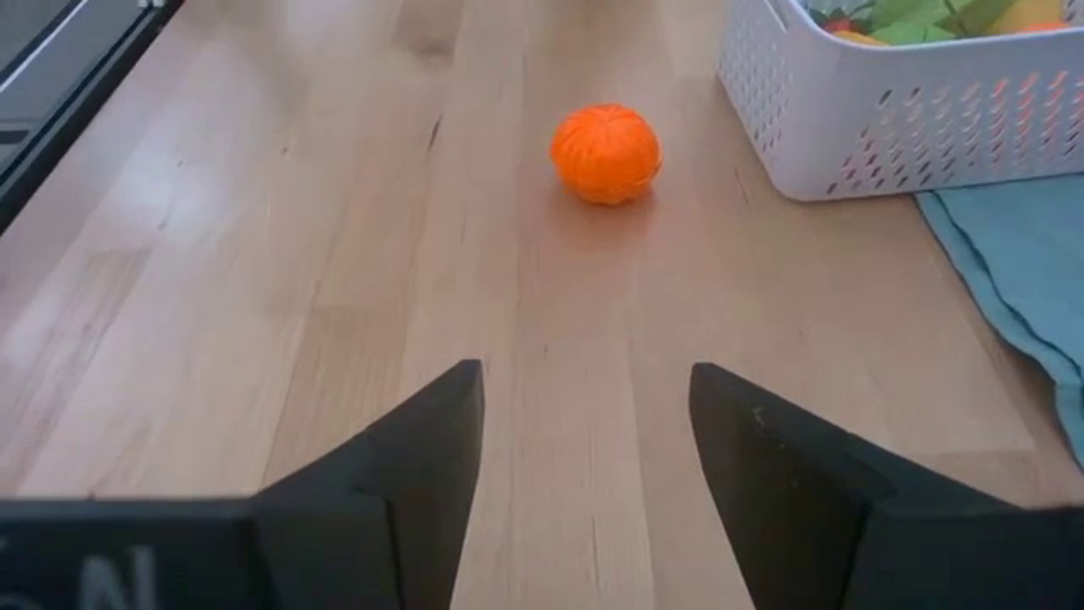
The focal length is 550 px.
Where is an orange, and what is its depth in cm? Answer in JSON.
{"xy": [603, 151], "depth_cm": 25.5}
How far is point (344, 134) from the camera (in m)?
0.326
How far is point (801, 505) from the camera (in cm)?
7.0
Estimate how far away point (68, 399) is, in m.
0.231
